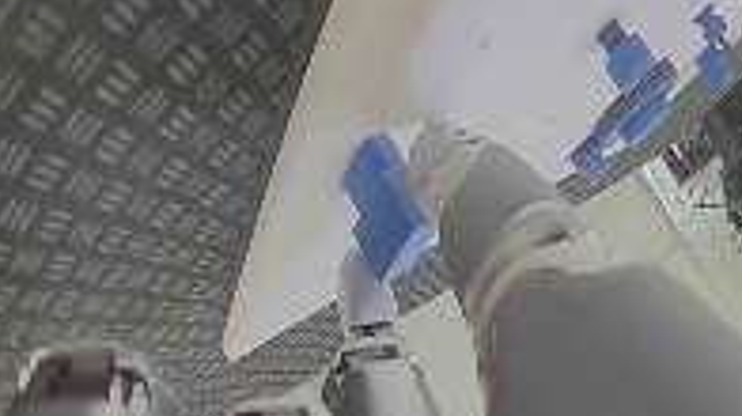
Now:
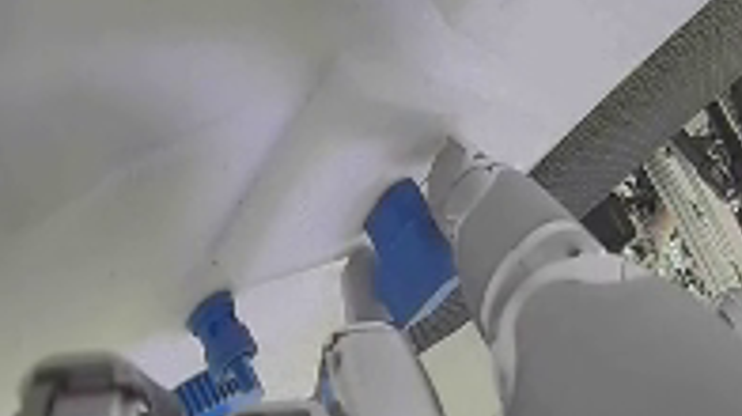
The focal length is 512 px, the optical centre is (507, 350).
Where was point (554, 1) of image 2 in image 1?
out of view
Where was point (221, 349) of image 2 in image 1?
[707, 27]
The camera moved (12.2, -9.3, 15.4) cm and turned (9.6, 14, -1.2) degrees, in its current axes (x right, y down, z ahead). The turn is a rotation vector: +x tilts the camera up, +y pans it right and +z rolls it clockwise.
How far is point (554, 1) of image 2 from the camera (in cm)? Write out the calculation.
Match in image 1: out of view, so can't triangulate
Estimated depth ≈ 11.0 cm
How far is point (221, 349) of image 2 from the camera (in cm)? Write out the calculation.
Match in image 1: (707, 27)
Lens distortion: too large to triangulate
Estimated depth ≈ 12.5 cm
